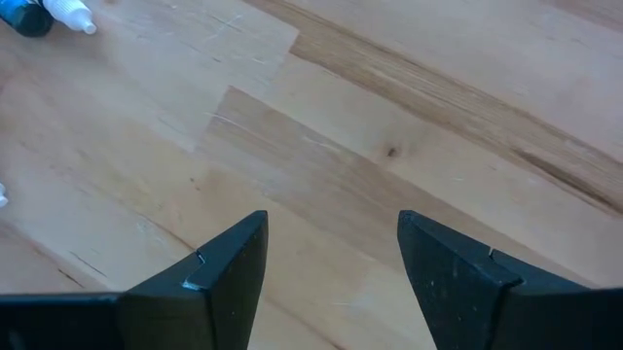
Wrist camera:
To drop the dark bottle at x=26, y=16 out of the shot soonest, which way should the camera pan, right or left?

Right.

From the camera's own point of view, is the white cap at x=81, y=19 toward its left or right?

Left.

